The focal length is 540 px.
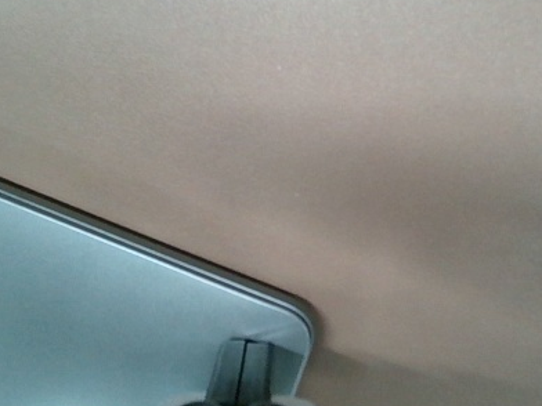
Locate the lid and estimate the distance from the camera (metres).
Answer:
(17, 303), 0.177 metres

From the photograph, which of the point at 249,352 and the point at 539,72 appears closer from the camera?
the point at 539,72

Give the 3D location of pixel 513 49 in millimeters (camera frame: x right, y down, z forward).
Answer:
(62, -39, 132)

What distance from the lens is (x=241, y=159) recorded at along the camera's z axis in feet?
0.524

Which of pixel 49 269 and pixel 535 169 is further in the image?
pixel 49 269

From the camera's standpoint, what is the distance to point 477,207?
14.5 centimetres

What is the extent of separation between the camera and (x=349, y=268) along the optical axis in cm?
16.0

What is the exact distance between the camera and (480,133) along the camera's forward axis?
140 mm

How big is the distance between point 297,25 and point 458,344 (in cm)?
10.3

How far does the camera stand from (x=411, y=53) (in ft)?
0.456

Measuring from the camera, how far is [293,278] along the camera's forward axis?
6.50 inches

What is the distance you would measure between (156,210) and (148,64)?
4.6cm

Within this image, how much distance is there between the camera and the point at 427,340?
0.523 feet

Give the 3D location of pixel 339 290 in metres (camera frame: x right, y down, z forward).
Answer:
(0.021, 0.026, 0.162)

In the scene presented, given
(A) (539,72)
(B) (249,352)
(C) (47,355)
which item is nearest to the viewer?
(A) (539,72)

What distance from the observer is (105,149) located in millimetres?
171

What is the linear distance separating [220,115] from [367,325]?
0.077 meters

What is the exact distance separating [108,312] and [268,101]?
3.26 inches
